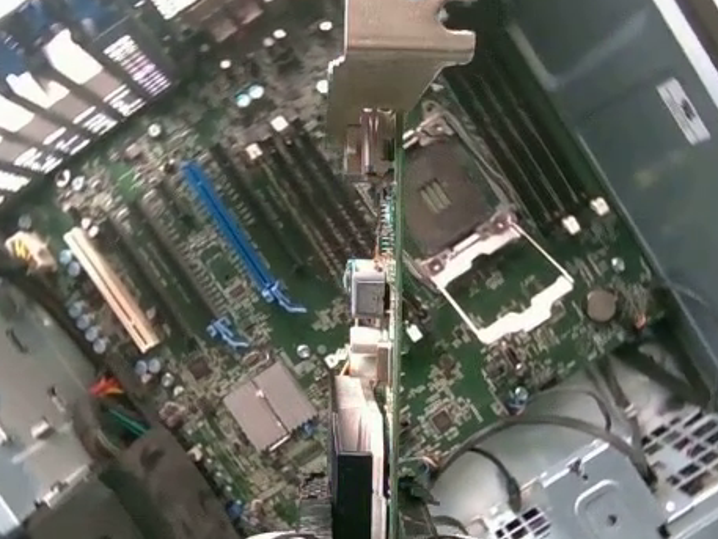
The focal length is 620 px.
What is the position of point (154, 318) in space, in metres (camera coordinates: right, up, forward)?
(-0.126, -0.030, 0.376)

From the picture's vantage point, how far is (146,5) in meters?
0.32

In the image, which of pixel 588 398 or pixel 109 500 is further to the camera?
pixel 588 398

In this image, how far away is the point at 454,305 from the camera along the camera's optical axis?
1.169ft

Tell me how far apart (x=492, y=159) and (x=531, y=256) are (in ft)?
0.21

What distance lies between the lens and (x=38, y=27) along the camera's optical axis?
26.3cm

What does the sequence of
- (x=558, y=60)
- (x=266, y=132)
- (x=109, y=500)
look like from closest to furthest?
(x=109, y=500) → (x=558, y=60) → (x=266, y=132)

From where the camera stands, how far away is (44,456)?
282 mm

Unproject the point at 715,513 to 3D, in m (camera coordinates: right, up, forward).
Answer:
(0.185, -0.126, 0.318)

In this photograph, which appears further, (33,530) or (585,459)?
(585,459)

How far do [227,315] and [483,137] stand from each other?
193 mm

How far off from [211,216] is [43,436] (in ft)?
0.52

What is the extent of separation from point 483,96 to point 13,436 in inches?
12.55

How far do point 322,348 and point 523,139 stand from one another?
179mm

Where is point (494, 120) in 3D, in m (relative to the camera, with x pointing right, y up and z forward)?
(0.083, 0.091, 0.389)

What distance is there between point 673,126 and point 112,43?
26.3cm

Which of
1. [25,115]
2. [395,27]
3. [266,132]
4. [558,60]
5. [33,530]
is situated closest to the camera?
[395,27]

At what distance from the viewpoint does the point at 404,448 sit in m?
0.39

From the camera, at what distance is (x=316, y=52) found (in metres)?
0.39

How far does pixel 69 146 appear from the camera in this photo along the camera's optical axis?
363mm

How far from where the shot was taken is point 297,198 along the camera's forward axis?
38.4 centimetres

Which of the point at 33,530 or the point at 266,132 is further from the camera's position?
the point at 266,132

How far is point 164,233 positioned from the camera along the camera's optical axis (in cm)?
38.2
